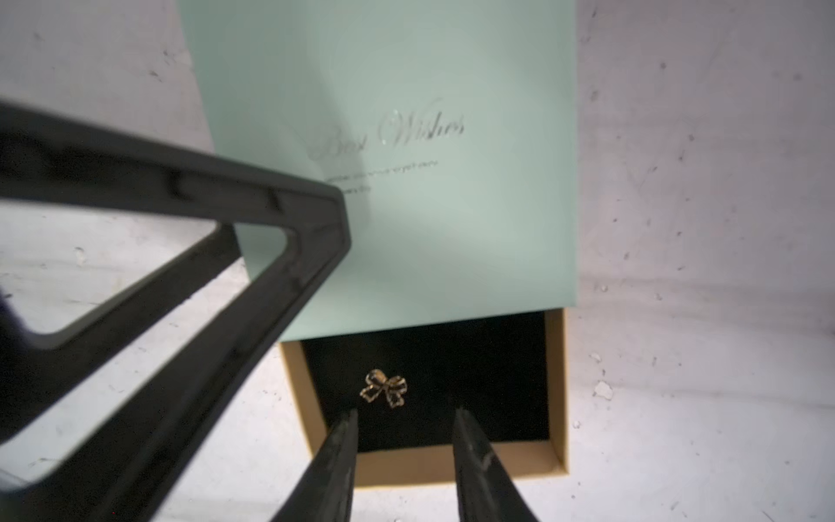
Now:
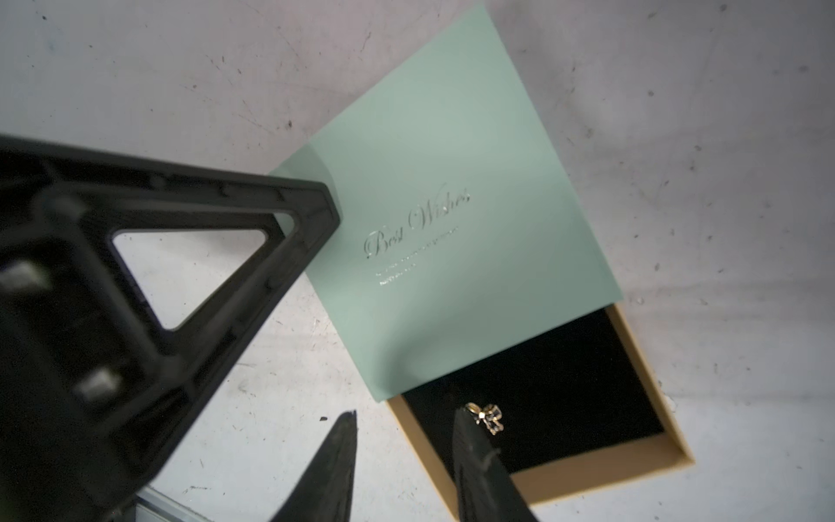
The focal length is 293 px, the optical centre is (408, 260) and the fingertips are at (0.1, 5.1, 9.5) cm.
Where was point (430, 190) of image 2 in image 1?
[418, 102]
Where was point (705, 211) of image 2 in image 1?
[681, 206]
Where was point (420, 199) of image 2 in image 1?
[402, 107]
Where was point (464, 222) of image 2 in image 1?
[446, 157]
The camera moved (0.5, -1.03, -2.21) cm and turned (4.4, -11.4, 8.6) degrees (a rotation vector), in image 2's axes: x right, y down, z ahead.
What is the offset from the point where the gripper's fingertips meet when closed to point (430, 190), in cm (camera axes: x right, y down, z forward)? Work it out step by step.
In image 1: (418, 102)
Lens distortion: small
Corrected for the turn = (418, 102) rotated by (-4.4, 11.4, -8.6) degrees = (454, 123)
Shift in y = 123 - 190 = -67 px
Pixels from centre = 123 - 260 = -137 px
Depth = (focal length × move down - pixels from centre × move ahead) / shift = (293 × (-1.03) - (-137) × (-2.21)) / (-67) = (-301.79 - 302.77) / (-67) = -604.56 / (-67) = 9.0 cm
Right of the camera ≈ 0.7 cm
Down from the camera ≈ -2.0 cm
From the fingertips = (right, down, depth) - fingertips = (0.7, -2.0, 9.0) - (0.1, 5.1, 9.5) = (0.6, -7.1, -0.5) cm
If I closed now, would that point be between the fingertips? no
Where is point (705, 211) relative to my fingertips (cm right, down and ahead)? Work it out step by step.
In image 1: (681, 206)
Lens distortion: small
Corrected for the turn = (681, 206) rotated by (-4.4, 11.4, -8.6) degrees = (796, 165)
Shift in x = 796 - 705 = 91 px
Pixels from centre = 796 - 408 = 388 px
Depth = (focal length × move right - pixels from centre × move ahead) / shift = (293 × 0.5 - 388 × (-2.21)) / 91 = (146.5 - (-857.48)) / 91 = 1003.98 / 91 = 11.0 cm
Right of the camera = (x - centre x) × depth / focal length = (705 - 408) × 11.0 / 293 = 11.2 cm
Down from the camera = (y - centre y) × depth / focal length = (211 - 260) × 11.0 / 293 = -1.8 cm
From the fingertips = (right, down, depth) - fingertips = (11.2, -1.8, 11.0) - (0.1, 5.1, 9.5) = (11.1, -6.9, 1.5) cm
If I closed now, would that point be between the fingertips? no
